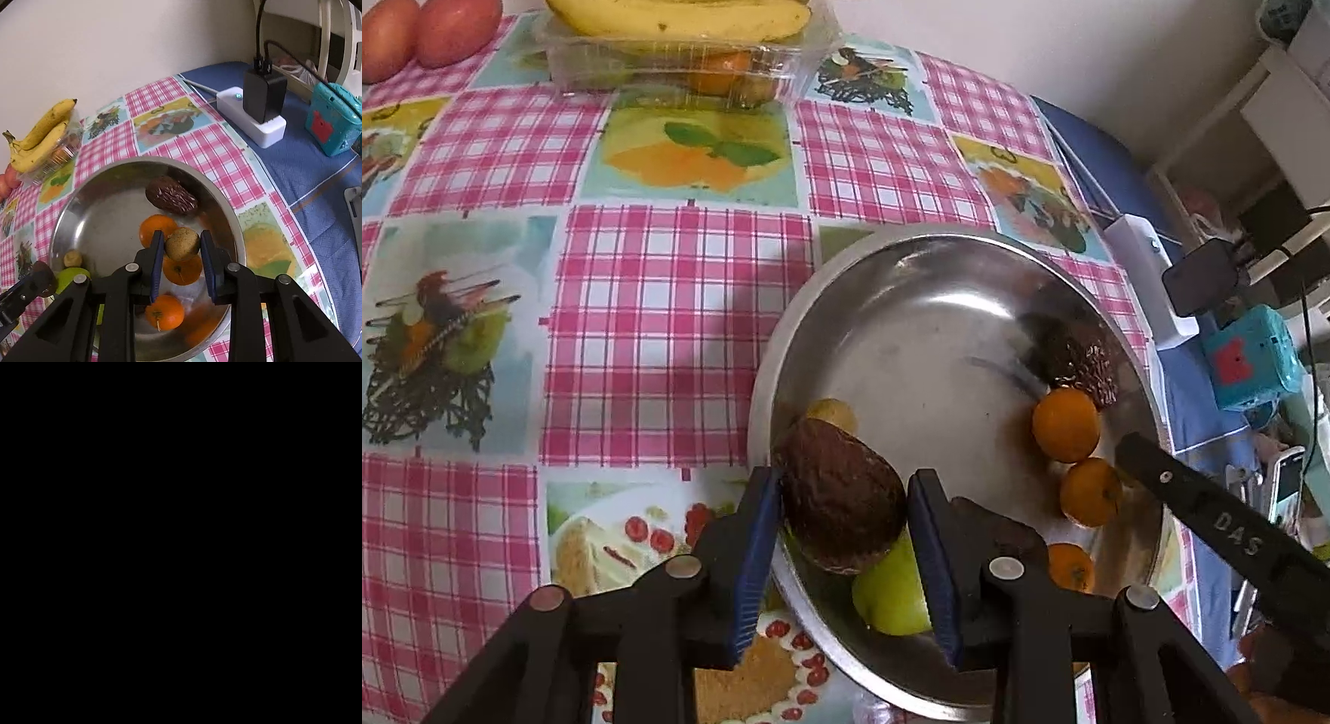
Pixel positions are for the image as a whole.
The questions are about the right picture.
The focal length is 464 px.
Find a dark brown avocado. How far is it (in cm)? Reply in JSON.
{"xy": [839, 495], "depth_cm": 10.9}
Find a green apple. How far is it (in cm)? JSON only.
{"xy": [895, 590], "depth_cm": 14.8}
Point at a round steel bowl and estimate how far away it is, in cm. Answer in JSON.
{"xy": [907, 280], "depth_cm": 22.4}
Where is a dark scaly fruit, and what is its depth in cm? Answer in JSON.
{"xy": [1076, 352], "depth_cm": 22.6}
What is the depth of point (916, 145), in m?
0.303
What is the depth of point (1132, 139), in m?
0.480
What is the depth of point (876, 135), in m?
0.292
